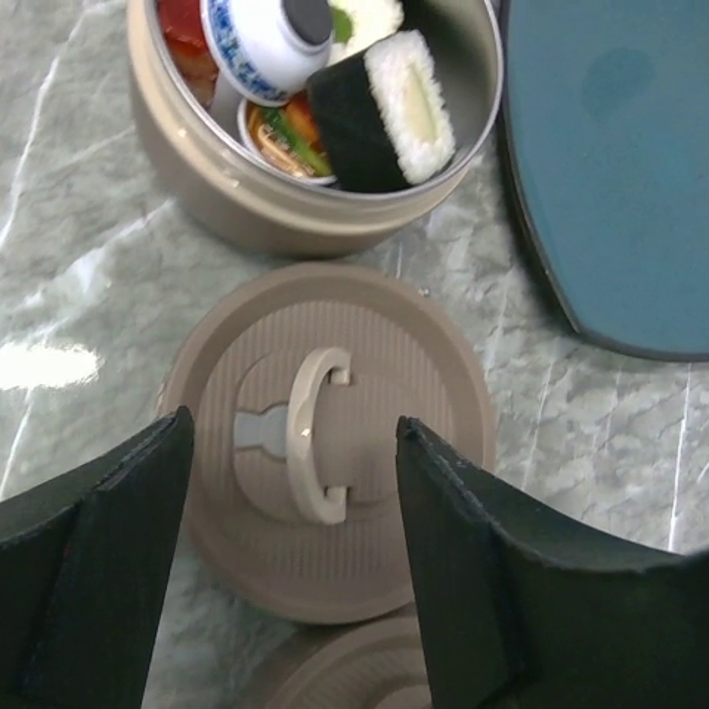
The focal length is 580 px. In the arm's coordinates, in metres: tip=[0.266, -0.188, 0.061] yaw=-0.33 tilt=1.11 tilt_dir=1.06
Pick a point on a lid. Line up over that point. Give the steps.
Lid: at (299, 375)
Where the gripper would land: (280, 429)
Error right in the picture: about 0.005 m
Error up in the picture: about 0.016 m
Picture right, in the arm's axes = (cos(yaw), sin(yaw)) = (cos(-0.33), sin(-0.33)) = (0.946, -0.324)
Picture up, in the arm's axes = (-sin(yaw), cos(yaw)) = (0.324, 0.946)
Move = error right * picture right + error up * picture up = 0.005 * (0.946, -0.324) + 0.016 * (0.324, 0.946) = (0.010, 0.014) m
Target = tip + move = (0.266, -0.188) + (0.010, 0.014) = (0.276, -0.174) m
Distance to move = sqrt(0.010^2 + 0.014^2) = 0.017 m
Already lined up (within 0.02 m)? 0.017 < 0.02, so yes
